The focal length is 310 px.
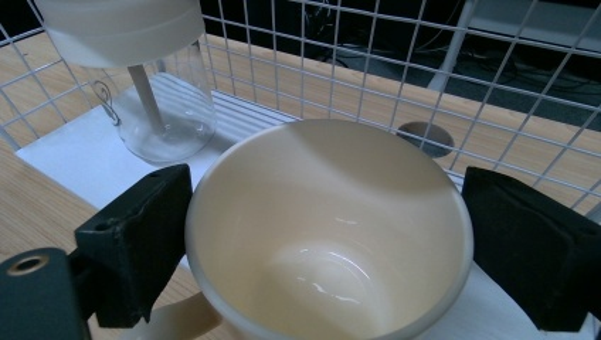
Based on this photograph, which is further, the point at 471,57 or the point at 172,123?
the point at 471,57

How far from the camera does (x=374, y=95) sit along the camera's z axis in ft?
1.044

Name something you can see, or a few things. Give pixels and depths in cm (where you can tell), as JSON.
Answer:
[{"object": "cream cup", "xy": [329, 230], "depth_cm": 13.9}, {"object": "clear glass jar", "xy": [159, 106]}]

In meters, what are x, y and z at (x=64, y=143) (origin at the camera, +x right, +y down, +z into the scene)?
(-0.194, -0.022, 0.252)

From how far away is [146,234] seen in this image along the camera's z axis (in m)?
0.071

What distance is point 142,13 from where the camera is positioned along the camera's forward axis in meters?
0.150

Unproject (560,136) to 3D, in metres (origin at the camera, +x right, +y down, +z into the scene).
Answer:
(0.235, -0.031, 0.274)

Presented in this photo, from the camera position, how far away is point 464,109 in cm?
30.2

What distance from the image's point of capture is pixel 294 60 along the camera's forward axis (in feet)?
1.213

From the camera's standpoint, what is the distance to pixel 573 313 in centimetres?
6.7

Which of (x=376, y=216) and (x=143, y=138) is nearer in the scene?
(x=376, y=216)

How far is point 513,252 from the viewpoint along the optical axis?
0.076m

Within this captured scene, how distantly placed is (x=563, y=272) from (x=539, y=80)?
1.873m

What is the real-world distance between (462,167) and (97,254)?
0.829 feet

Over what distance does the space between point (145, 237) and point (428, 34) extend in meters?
1.955

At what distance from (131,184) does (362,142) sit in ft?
0.585

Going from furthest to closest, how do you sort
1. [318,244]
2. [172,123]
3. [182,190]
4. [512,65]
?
[512,65]
[172,123]
[318,244]
[182,190]

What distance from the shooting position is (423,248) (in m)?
0.102
